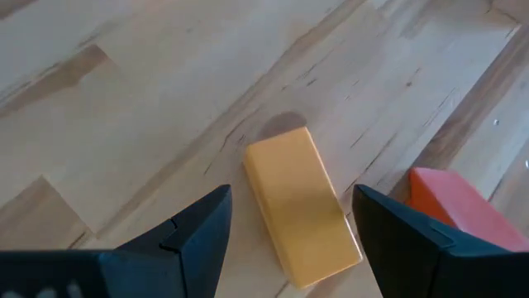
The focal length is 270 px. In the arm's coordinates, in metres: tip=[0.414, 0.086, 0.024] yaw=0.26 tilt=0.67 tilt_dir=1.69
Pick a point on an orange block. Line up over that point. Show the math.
Orange block: at (445, 198)
Going straight down, the gripper lands at: (295, 195)
Offset right in the picture ≈ 0.077 m
Offset up in the picture ≈ 0.001 m
Picture right, in the arm's axes = (cos(yaw), sin(yaw)) = (cos(0.26), sin(0.26)) = (0.966, 0.257)
Picture up, in the arm's axes = (-sin(yaw), cos(yaw)) = (-0.257, 0.966)
Move = offset right * picture right + offset up * picture up = 0.077 * (0.966, 0.257) + 0.001 * (-0.257, 0.966) = (0.074, 0.021) m
Goal = tip + move = (0.414, 0.086) + (0.074, 0.021) = (0.488, 0.107) m
Length of the move = sqrt(0.074^2 + 0.021^2) = 0.077 m
Lined up to begin with (within 0.02 m)? 0.077 >= 0.02, so no
